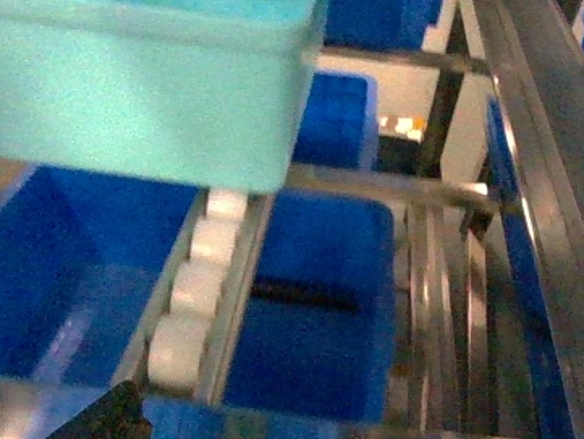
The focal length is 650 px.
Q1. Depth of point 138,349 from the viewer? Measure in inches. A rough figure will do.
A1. 11

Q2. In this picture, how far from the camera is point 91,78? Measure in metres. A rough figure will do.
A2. 0.33

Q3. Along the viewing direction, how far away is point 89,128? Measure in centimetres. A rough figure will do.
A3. 35

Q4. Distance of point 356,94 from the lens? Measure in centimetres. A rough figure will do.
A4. 94

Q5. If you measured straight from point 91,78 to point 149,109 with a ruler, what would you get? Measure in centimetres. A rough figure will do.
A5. 3

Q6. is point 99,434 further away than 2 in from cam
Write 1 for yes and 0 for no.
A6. 1

